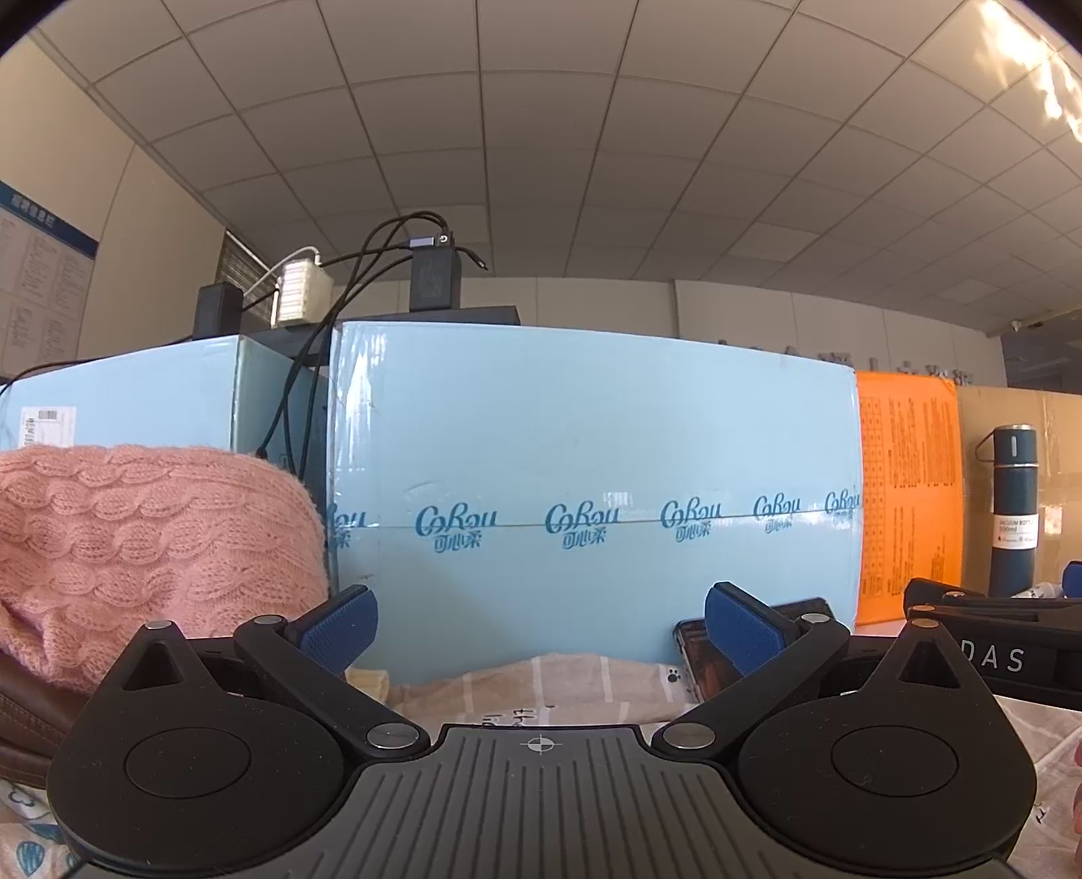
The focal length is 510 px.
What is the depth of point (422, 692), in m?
0.301
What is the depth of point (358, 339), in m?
0.318
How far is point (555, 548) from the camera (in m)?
0.342
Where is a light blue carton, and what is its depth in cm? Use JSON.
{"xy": [588, 487], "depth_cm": 35.1}
